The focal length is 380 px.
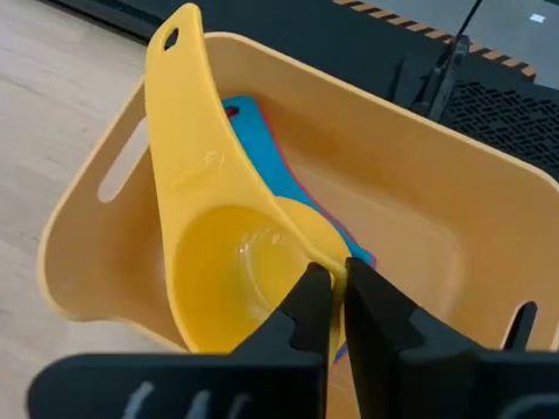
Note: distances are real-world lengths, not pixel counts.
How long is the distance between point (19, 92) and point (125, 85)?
2.88 inches

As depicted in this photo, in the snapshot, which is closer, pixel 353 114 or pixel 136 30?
pixel 353 114

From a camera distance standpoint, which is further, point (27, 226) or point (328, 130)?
point (27, 226)

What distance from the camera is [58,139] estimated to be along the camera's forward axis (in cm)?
25.4

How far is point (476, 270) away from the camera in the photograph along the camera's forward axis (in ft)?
0.669

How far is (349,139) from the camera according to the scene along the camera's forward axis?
0.190m

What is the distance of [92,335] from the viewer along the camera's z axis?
223 mm

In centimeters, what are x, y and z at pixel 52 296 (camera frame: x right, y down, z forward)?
(-8.9, 3.4, 15.1)

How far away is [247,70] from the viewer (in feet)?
0.593

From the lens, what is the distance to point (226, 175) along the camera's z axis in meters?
0.112

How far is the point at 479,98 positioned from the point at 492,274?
0.105 meters

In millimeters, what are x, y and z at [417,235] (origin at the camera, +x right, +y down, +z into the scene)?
(82, 16, 221)

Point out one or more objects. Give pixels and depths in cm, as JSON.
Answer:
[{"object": "yellow-orange basket", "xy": [478, 210], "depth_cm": 18.7}, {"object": "handle", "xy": [181, 93], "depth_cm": 12.3}, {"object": "yellow cup", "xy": [227, 262], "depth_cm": 12.9}]

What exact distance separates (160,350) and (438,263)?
17.0 cm

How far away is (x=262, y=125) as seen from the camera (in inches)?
7.32

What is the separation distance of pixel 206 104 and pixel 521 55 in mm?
1380

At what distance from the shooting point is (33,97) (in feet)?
0.859

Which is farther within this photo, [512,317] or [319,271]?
[512,317]
